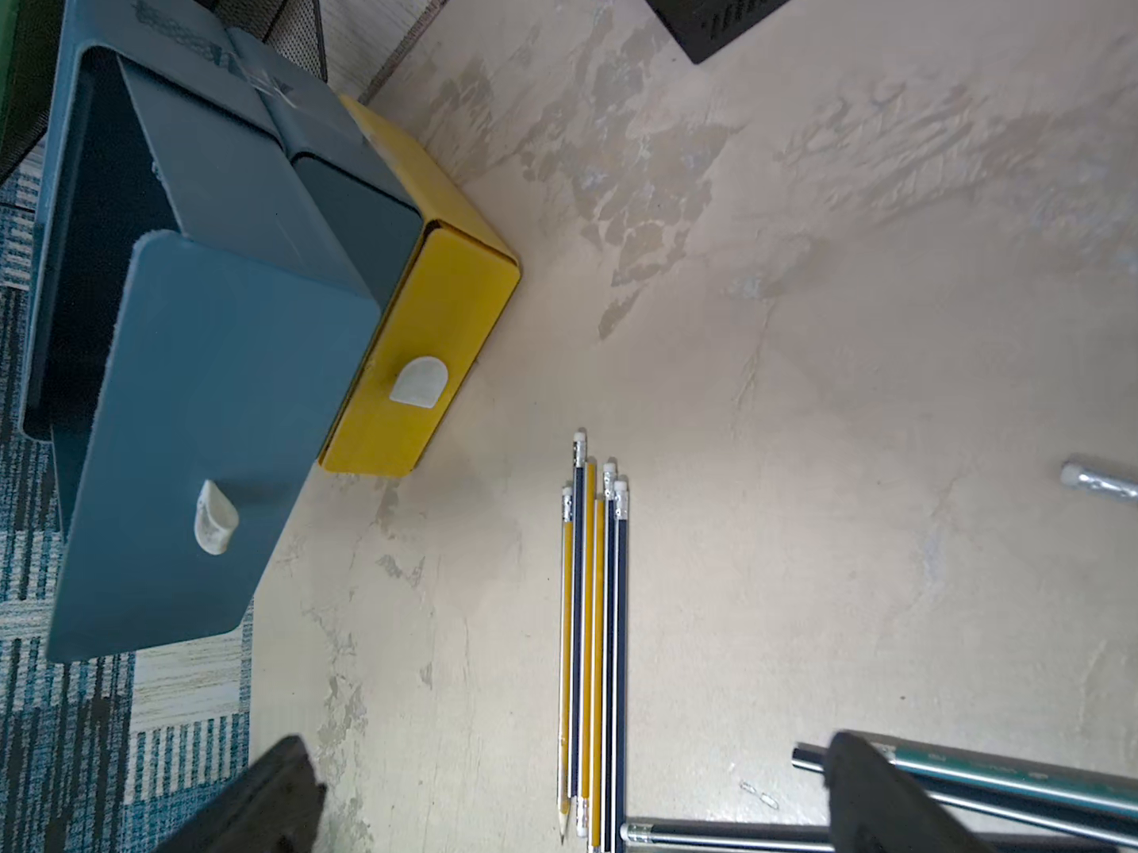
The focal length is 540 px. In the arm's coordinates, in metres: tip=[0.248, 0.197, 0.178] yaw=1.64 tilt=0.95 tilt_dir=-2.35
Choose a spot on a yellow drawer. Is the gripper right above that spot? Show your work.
Yellow drawer: at (459, 284)
Going straight down, the gripper lands at: (848, 667)
Gap right in the picture: about -0.194 m
Gap up in the picture: about 0.200 m
Picture right, in the arm's axes = (cos(yaw), sin(yaw)) = (cos(1.64), sin(1.64)) = (-0.069, 0.998)
Picture up, in the arm's axes = (-sin(yaw), cos(yaw)) = (-0.998, -0.069)
Move = gap right * picture right + gap up * picture up = -0.194 * (-0.069, 0.998) + 0.200 * (-0.998, -0.069) = (-0.186, -0.207) m
Target = tip + move = (0.248, 0.197) + (-0.186, -0.207) = (0.062, -0.010) m
Distance to move = sqrt((-0.186)^2 + (-0.207)^2) = 0.278 m
Lined up (within 0.02 m)? 0.278 >= 0.02, so no
